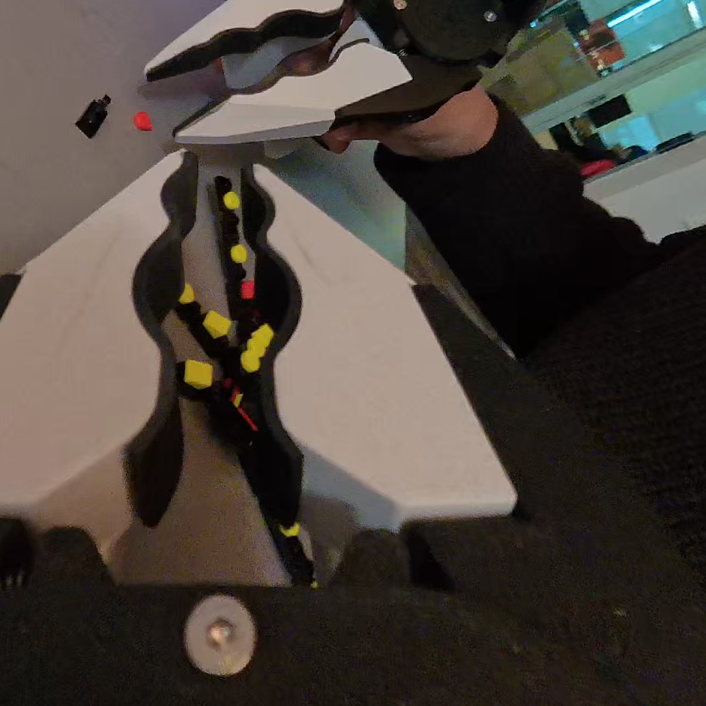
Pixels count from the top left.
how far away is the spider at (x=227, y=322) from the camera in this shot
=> 227 millimeters
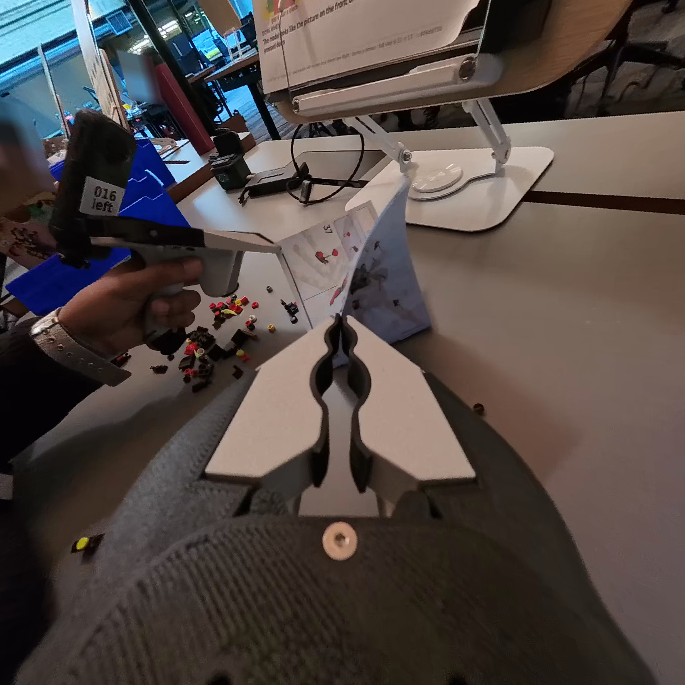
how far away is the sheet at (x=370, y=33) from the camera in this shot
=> 234 millimeters
